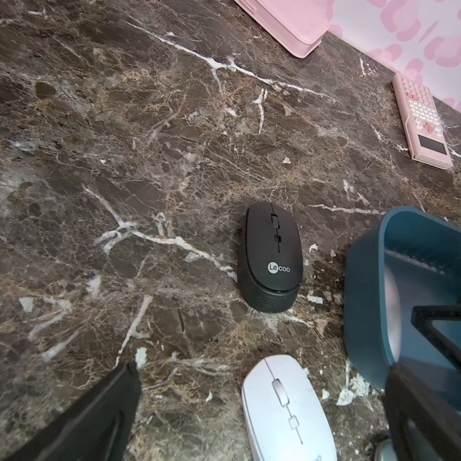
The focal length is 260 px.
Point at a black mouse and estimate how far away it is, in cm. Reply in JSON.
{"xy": [269, 252], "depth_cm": 22.1}
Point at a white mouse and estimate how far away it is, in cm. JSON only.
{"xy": [289, 433], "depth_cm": 17.9}
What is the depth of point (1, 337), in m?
0.164
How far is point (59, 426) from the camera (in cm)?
6.3
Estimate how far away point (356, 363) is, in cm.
22.7
